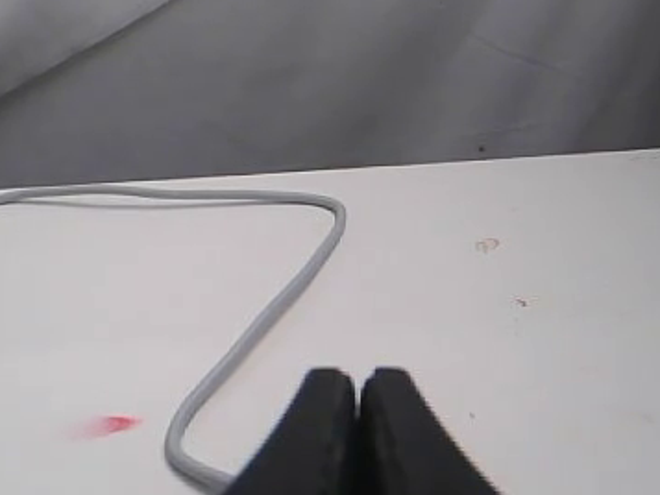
[INFO] point (23,289) depth value: 583 mm.
[INFO] point (102,193)-to-point (607,41) depth gap: 233 mm.
[INFO] farther item, point (196,183) vs point (263,283): Point (196,183).
[INFO] estimated depth of point (110,215): 667 mm.
[INFO] point (196,183) → point (102,193) length: 72 mm.
[INFO] point (402,191) range from camera: 655 mm.
